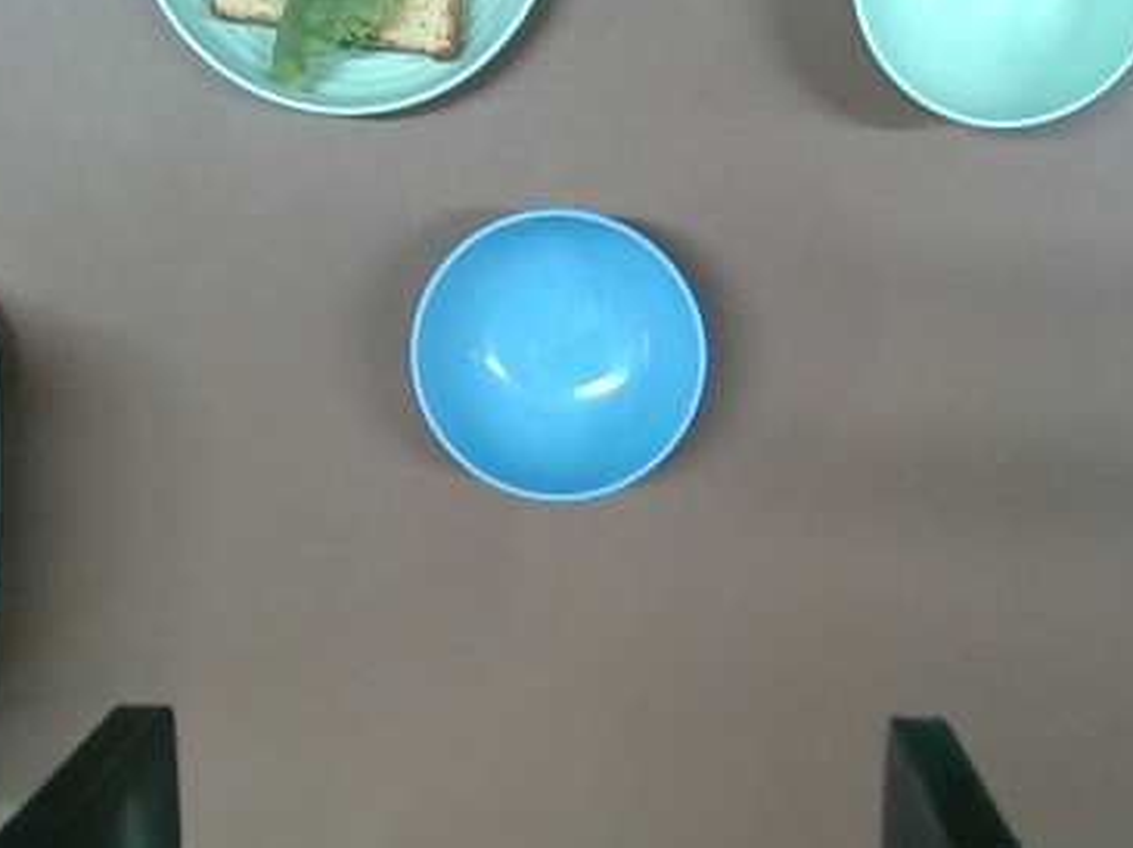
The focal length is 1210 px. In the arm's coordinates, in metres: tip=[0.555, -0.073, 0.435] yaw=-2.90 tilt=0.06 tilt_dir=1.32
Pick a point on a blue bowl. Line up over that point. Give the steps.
Blue bowl: at (560, 346)
Spot straight below the gripper: (612, 333)
Gap right in the picture ≈ -0.026 m
Gap up in the picture ≈ -0.006 m
Picture right, in the arm's axes = (cos(yaw), sin(yaw)) = (cos(-2.90), sin(-2.90)) = (-0.971, -0.239)
Picture up, in the arm's axes = (-sin(yaw), cos(yaw)) = (0.239, -0.971)
Move = gap right · picture right + gap up · picture up = -0.026 · (-0.971, -0.239) + (-0.006) · (0.239, -0.971) = (0.024, 0.012) m
Target = tip + move = (0.555, -0.073) + (0.024, 0.012) = (0.579, -0.061) m
Distance to move = √(0.024² + 0.012²) = 0.027 m
Lined up to begin with (within 0.02 m)? 0.027 ≥ 0.02, so no
